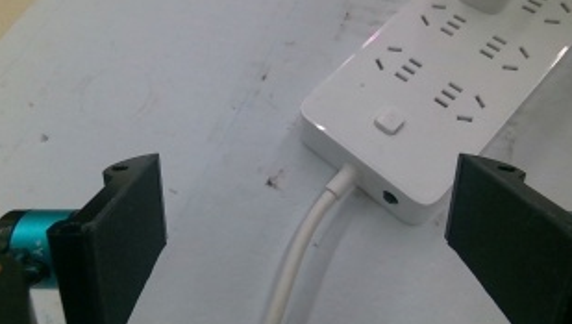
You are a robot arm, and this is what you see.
Operator: How far does the camera sit from the surface at (x=39, y=39) in centimeters?
Robot: Approx. 30.0 centimetres.
Operator: How far does the camera sit from the surface at (x=6, y=169) in centimeters?
Robot: Approx. 25.1 centimetres.
Operator: How far does the camera sit from the surface at (x=258, y=113) in centimeters?
Robot: Approx. 25.4 centimetres.
Operator: How far does the camera sit from the surface at (x=191, y=180) in centimeters?
Robot: Approx. 23.7 centimetres.
Operator: How far does the camera sit from the surface at (x=124, y=52) in centimeters?
Robot: Approx. 28.6 centimetres.
Operator: How far does the camera sit from the surface at (x=347, y=76) in centimeters?
Robot: Approx. 22.5 centimetres.
Operator: How much distance separates the camera from the surface at (x=13, y=143) in centimeters?
Robot: Approx. 25.9 centimetres.
